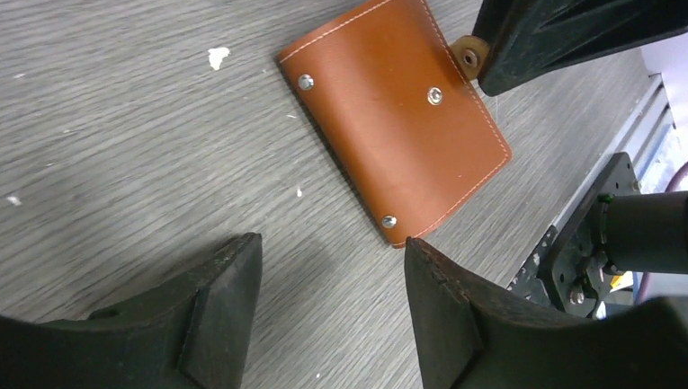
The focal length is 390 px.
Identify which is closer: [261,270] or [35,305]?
[35,305]

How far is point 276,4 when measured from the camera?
0.17 m

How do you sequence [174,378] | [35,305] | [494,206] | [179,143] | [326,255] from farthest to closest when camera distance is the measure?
[494,206]
[326,255]
[179,143]
[35,305]
[174,378]

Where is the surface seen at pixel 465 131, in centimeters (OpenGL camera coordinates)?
(6.0, 3.1, -19.3)

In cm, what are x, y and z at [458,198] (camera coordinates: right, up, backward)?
(5.6, -0.2, -19.1)

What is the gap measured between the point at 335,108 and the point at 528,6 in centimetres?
8.3

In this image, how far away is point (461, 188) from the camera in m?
0.19

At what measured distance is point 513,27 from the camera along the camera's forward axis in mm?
155

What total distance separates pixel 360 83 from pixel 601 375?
14.4 centimetres

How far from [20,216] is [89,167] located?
2.3cm

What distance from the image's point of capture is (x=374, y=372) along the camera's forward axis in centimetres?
18.1

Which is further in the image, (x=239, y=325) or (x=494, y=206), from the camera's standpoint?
(x=494, y=206)

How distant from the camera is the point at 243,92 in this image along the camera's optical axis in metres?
0.16

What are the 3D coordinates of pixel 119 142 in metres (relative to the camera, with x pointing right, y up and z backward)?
(-0.074, 0.017, -0.127)

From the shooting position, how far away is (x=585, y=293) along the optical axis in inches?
11.61

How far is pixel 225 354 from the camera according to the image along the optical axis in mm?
100

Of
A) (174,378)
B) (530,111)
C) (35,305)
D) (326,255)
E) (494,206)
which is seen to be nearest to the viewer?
(174,378)

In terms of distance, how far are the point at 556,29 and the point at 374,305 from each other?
0.462 ft

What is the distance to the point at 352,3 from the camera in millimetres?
196

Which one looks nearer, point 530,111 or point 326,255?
point 326,255

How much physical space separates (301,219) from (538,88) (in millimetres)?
239

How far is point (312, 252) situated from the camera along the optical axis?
0.17m

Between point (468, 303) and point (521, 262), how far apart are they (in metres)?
0.21
